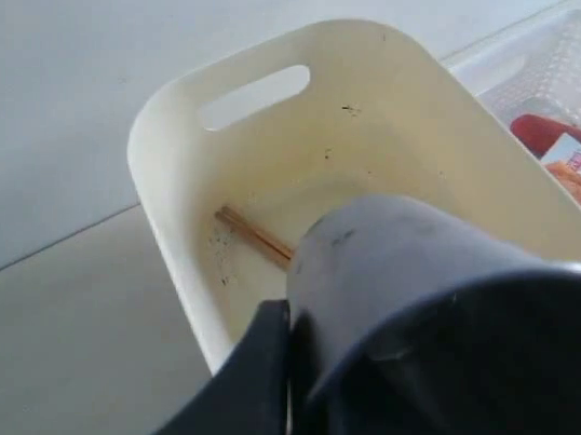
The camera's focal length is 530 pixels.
camera-nearest of the spot at pixel (354, 340) and the spot at pixel (166, 89) ... the spot at pixel (354, 340)
the spot at pixel (432, 80) vs the spot at pixel (259, 394) depth delta ... 22.3 cm
the spot at pixel (341, 307) distance from lens ... 9.7 cm
depth reading for the spot at pixel (85, 381) ... 36.0 cm
the spot at pixel (284, 158) depth from viewpoint ... 40.2 cm
